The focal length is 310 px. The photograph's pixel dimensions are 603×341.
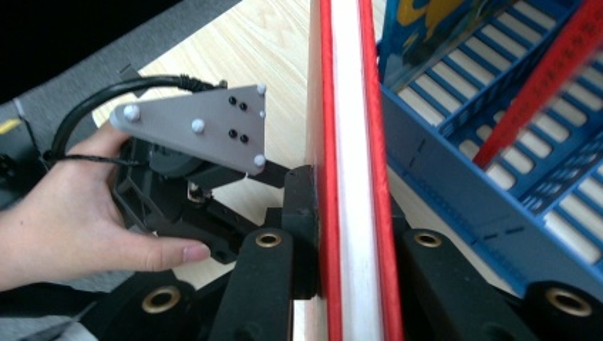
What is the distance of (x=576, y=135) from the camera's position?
0.927ft

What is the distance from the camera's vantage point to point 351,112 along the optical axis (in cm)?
7.2

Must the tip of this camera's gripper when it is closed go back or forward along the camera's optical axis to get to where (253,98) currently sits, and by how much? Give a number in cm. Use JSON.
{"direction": "forward", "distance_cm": 5.9}

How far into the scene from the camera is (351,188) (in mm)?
67

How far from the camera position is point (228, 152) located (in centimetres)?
14.4

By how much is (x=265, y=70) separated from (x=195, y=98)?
0.772 feet

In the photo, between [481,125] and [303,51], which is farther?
[303,51]

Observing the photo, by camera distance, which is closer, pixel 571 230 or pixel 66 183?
pixel 66 183

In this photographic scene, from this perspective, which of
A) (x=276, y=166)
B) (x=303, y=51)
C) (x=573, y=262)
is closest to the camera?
(x=573, y=262)

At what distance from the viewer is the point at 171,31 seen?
1.24m

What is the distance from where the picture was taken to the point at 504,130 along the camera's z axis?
6.74 inches

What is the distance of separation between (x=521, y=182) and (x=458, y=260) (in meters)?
0.27

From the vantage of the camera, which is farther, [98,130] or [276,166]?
[276,166]

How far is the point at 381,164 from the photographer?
68 mm

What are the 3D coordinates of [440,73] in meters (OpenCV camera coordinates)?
(0.149, -0.104, 0.326)

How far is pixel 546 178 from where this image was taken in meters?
0.26

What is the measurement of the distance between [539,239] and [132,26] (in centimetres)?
141.1

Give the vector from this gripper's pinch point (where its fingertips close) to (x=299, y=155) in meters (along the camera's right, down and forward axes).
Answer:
(-0.010, -0.024, 0.207)

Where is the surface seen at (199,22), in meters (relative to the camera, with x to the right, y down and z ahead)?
(-0.405, -0.601, 1.239)

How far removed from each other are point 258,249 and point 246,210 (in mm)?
245

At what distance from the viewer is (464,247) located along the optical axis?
269 mm

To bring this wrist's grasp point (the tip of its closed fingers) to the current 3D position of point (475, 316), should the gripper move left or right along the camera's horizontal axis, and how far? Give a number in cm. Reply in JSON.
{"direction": "right", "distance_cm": 2.0}

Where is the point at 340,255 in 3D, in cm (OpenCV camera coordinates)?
(0.8, 1.7, 6.3)

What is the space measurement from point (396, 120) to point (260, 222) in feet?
0.52

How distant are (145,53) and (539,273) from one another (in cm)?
139.4

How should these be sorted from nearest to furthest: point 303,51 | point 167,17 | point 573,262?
point 573,262 → point 303,51 → point 167,17

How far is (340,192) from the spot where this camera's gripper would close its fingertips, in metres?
0.05
